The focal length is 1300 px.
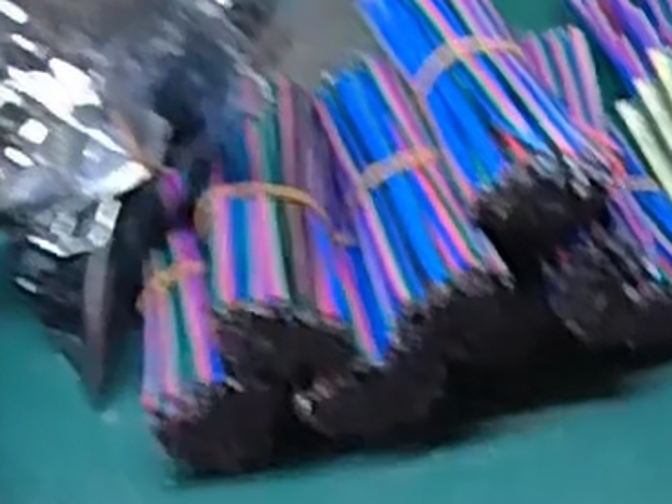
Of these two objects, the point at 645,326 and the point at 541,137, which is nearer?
the point at 541,137

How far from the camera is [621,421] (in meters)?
0.402

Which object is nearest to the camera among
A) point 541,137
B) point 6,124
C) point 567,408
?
point 541,137

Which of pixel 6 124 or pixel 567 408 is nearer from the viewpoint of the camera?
pixel 567 408

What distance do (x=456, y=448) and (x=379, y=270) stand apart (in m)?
0.063

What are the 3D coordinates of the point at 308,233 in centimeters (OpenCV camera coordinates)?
(-0.8, -0.5, 38.0)

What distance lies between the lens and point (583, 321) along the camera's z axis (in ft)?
1.278

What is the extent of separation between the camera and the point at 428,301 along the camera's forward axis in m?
0.362

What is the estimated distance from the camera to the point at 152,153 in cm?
39.5

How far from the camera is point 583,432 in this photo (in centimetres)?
40.0

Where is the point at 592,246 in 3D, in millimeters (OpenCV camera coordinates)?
(75, -2, 373)

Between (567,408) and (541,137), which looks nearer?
(541,137)

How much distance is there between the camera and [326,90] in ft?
1.382

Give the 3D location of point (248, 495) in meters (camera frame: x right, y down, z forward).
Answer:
(-0.026, 0.072, 0.388)

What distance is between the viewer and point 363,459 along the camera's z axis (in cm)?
39.7

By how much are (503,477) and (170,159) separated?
139 millimetres

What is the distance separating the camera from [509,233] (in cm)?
37.4

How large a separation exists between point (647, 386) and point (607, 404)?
0.050 feet

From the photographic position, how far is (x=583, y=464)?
389 mm

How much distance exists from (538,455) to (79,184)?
0.536ft

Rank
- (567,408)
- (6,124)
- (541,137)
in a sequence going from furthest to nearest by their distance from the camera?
1. (6,124)
2. (567,408)
3. (541,137)

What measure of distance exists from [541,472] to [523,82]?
11.7cm

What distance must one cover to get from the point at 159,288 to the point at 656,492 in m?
0.163
